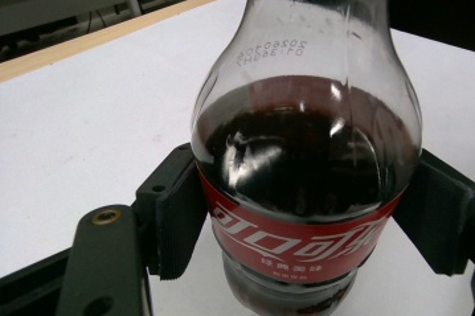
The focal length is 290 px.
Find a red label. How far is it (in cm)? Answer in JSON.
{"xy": [297, 253], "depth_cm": 7.6}
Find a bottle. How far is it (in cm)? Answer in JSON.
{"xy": [306, 139], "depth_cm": 6.9}
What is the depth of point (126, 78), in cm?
34.6
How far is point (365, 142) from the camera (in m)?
0.07
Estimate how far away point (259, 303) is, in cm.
10.3
